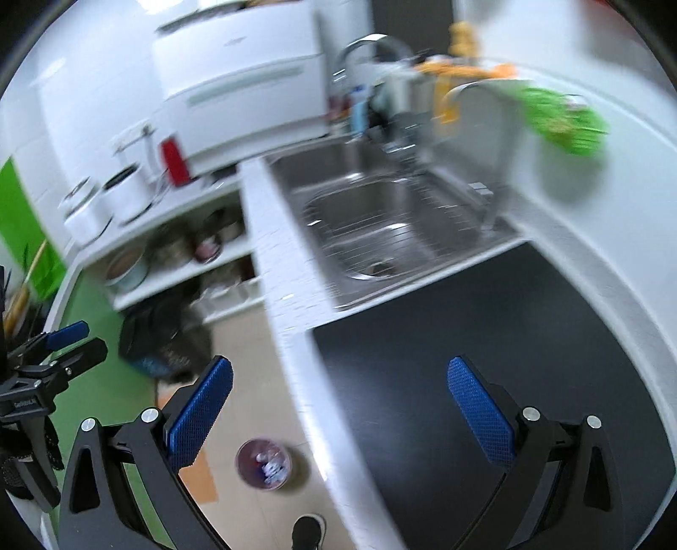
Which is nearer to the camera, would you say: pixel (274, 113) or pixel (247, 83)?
Pixel (247, 83).
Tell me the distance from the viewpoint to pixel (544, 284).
About 0.337 meters.
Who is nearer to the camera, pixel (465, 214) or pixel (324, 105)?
Pixel (465, 214).
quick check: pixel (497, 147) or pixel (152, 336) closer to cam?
Pixel (497, 147).
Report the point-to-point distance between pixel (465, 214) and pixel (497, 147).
About 0.189 meters.
